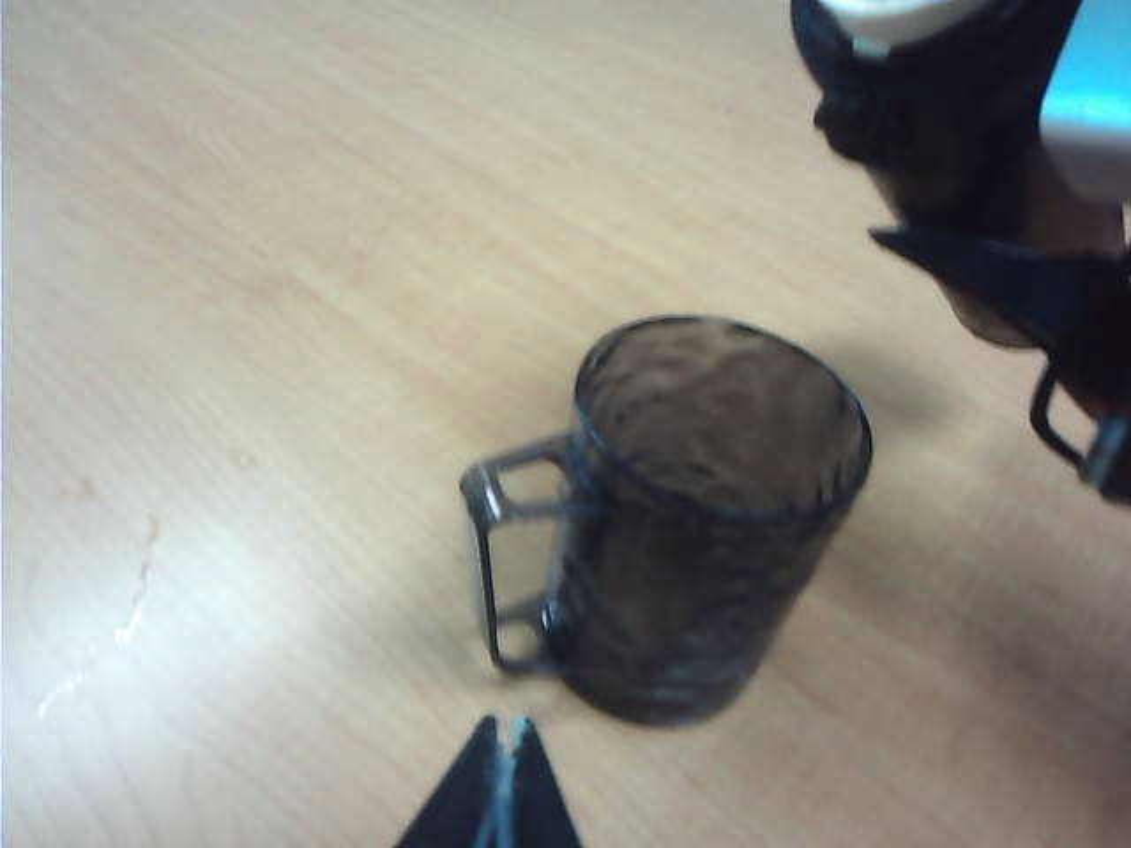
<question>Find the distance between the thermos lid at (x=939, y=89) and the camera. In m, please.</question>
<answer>0.163 m</answer>
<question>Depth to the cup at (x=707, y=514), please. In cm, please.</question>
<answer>17.6 cm</answer>
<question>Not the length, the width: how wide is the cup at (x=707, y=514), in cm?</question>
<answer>7.8 cm</answer>
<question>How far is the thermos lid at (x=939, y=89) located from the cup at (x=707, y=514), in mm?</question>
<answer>99 mm</answer>
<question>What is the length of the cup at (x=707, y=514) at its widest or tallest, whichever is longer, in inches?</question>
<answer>4.7 in</answer>
